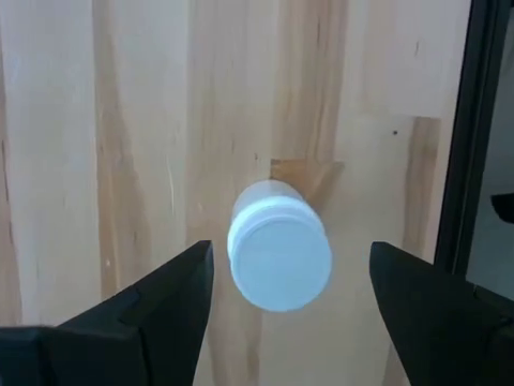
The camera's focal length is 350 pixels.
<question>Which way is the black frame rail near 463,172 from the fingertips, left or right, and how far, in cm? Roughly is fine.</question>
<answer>10 to the right</answer>
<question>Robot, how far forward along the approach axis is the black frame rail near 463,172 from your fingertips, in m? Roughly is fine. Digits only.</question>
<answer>0.09</answer>
